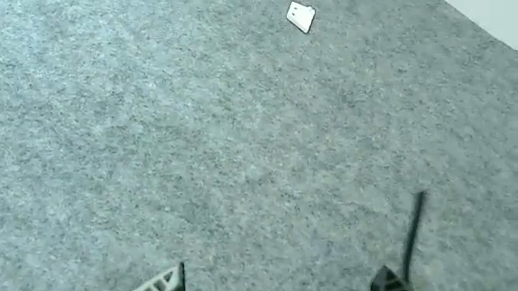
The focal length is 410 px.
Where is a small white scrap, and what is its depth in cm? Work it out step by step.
Position in the image: (301, 14)
Endpoints: (288, 12), (311, 21)
Apparent size = √((311 - 288)² + (21 - 12)²) = 25 px
Physical size ≈ 1.4 cm
Depth = focal length · physical size / apparent size = 410 · 1.4 / 25 = 23.0 cm
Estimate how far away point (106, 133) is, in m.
0.18
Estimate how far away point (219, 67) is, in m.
0.21
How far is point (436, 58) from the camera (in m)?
0.26
